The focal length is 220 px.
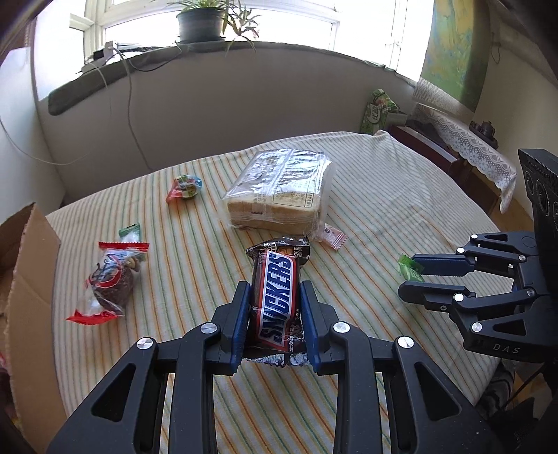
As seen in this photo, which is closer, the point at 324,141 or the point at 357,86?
the point at 324,141

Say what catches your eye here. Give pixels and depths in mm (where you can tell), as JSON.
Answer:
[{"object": "wrapped bread loaf", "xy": [279, 196], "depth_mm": 172}, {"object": "colourful candy", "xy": [184, 187], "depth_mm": 208}, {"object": "small green-and-white sweet", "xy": [130, 232], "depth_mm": 180}, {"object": "striped tablecloth", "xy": [366, 210], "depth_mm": 226}, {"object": "red-ended snack bag", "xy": [112, 279], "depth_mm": 119}, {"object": "box", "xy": [24, 279]}]

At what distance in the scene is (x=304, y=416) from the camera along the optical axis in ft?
0.310

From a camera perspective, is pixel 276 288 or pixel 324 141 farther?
pixel 324 141

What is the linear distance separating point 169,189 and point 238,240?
0.116 m

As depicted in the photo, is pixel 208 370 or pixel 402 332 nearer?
pixel 208 370

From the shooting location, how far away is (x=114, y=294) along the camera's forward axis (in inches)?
4.63

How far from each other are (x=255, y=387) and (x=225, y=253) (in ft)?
0.361

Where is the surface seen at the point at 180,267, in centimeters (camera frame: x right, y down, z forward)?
(-7.8, 2.9, 16.5)

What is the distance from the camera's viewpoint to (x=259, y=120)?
2.024 ft

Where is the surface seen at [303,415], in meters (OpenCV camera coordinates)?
(0.018, 0.112, 0.095)

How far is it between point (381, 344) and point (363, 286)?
0.098 m

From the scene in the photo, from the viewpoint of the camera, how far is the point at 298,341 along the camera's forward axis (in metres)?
0.097

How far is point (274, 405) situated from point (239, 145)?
678 millimetres

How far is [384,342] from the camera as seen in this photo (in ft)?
0.231

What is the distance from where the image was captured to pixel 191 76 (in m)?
0.424

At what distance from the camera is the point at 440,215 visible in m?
0.234

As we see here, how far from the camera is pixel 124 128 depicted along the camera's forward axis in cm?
42.5
